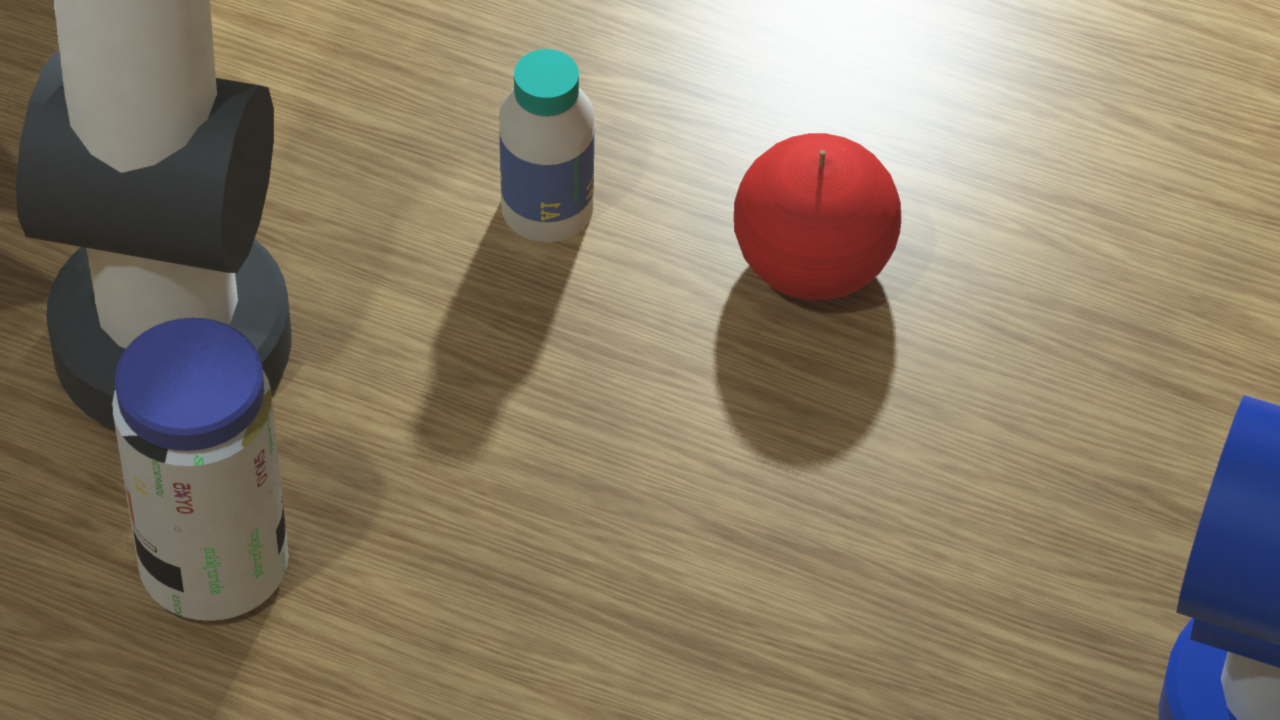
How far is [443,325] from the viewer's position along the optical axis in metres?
1.761

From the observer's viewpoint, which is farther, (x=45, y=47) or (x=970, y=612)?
(x=45, y=47)

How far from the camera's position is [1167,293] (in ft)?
5.838

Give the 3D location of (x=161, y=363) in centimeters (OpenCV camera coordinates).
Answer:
(-20.0, 0.1, 156.6)

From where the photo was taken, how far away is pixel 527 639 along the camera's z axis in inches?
65.21

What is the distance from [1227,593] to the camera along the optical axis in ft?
4.415

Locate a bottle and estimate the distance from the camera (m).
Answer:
(546,149), 1.739 m

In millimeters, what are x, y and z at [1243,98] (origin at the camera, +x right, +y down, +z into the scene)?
(298, -129, 1854)

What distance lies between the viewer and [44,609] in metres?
1.662

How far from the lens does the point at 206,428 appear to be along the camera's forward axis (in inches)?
60.92

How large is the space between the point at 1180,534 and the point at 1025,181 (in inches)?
8.46

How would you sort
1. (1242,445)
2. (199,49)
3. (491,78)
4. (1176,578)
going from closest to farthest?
(1242,445) → (199,49) → (1176,578) → (491,78)

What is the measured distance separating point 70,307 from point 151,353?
6.41 inches

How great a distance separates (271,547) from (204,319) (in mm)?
116

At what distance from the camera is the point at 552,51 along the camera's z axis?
173.7 cm

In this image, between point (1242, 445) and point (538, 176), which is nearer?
point (1242, 445)

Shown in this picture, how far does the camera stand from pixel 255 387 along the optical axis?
61.42 inches

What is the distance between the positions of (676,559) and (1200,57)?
403 millimetres
